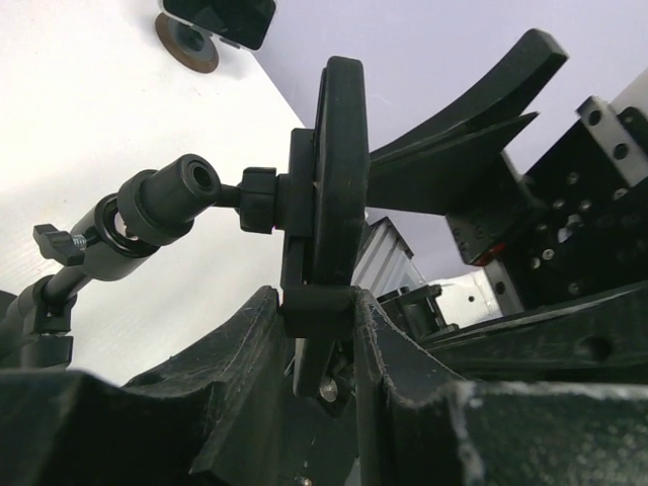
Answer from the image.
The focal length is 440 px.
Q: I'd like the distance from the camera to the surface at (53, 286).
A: 17.3 cm
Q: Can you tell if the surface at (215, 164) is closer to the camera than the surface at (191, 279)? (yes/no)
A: no
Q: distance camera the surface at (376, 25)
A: 67.1 cm
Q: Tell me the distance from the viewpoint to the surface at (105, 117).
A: 45.4 cm
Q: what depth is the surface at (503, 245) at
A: 21.0 cm
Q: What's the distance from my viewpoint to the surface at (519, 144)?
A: 67.5 cm
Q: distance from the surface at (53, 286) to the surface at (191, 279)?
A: 27.7 cm
